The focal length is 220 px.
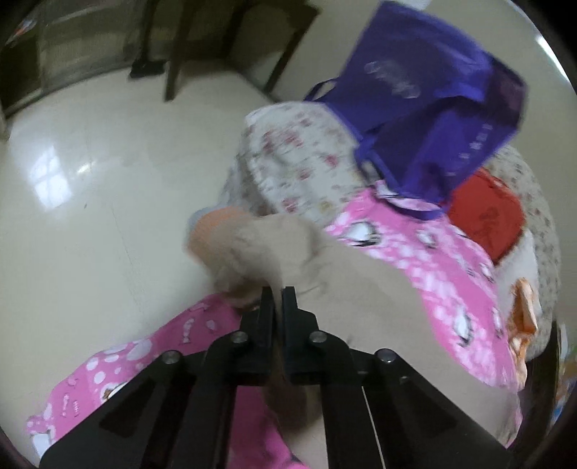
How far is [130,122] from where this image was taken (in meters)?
0.791

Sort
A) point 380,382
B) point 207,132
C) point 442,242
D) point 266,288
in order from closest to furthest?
point 380,382
point 266,288
point 442,242
point 207,132

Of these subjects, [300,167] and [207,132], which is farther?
[207,132]

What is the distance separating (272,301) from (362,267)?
0.080 m

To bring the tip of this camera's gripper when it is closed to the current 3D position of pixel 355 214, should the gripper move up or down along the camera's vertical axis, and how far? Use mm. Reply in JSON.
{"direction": "up", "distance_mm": 63}

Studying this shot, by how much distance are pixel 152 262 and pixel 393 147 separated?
69.6cm

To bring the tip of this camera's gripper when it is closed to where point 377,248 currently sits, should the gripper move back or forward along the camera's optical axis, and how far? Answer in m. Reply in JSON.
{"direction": "forward", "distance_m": 0.087}

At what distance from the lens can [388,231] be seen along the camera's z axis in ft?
0.770

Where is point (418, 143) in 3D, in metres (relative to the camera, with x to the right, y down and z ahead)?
(0.204, -0.133, 0.252)

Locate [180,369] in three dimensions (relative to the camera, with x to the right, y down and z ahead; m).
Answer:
(-0.033, 0.046, 0.061)

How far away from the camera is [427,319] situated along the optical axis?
138 millimetres

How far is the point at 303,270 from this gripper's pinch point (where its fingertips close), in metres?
0.021

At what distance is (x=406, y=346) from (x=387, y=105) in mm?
327

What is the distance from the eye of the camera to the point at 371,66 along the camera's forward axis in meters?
0.273

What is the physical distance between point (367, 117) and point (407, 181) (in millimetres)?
128

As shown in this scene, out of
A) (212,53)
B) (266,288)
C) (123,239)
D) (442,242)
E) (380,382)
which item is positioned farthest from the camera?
(212,53)

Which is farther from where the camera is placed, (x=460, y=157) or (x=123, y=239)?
(x=123, y=239)

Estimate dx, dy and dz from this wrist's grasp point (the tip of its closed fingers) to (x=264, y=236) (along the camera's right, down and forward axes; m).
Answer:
(-0.007, -0.034, 0.000)

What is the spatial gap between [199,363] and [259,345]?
0.023 meters

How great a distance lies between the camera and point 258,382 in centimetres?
6.3

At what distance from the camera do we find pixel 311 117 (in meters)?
0.354

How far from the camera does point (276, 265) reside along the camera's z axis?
4.80 inches

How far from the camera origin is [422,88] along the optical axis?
8.31 inches

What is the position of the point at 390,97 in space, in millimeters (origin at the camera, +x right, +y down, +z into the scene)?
(175, -214, 261)

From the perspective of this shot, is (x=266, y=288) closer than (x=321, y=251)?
Yes

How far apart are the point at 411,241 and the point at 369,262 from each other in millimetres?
109

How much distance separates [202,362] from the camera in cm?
6.7
